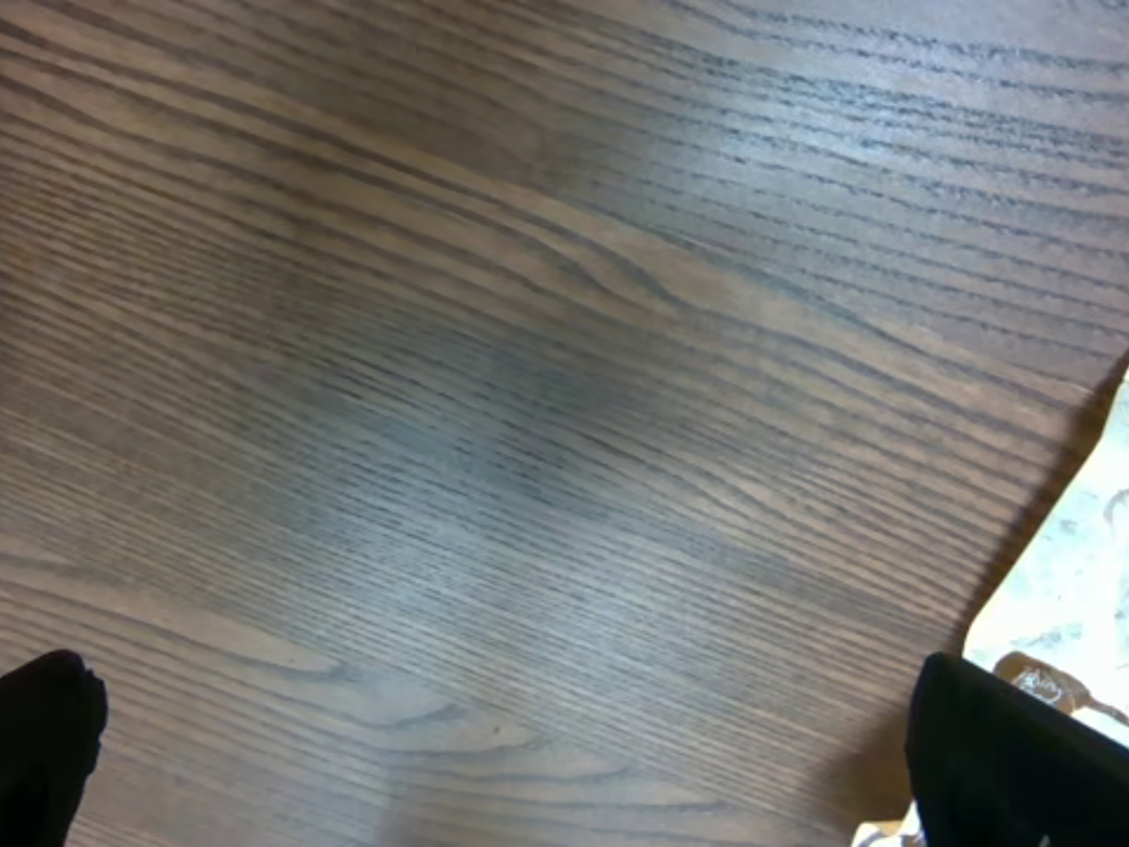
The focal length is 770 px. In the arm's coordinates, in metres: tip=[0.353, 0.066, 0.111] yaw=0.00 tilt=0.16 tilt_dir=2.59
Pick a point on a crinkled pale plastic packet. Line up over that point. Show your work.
Crinkled pale plastic packet: pixel (1111, 619)
Where the gripper would land: (549, 397)
Error right in the picture ≈ 0.146 m
Error up in the picture ≈ -0.048 m
Picture right, in the arm's axes = (cos(yaw), sin(yaw)) = (cos(0.00), sin(0.00)) = (1.000, 0.000)
Picture up, in the arm's axes = (-sin(yaw), cos(yaw)) = (0.000, 1.000)
Move = error right × picture right + error up × picture up = 0.146 × (1.000, 0.000) + (-0.048) × (0.000, 1.000) = (0.146, -0.048) m
New position = tip + move = (0.353, 0.066) + (0.146, -0.048) = (0.499, 0.018) m
Length of the move = √(0.146² + (-0.048)²) = 0.154 m
Lined up to begin with (within 0.02 m)? 0.154 ≥ 0.02, so no
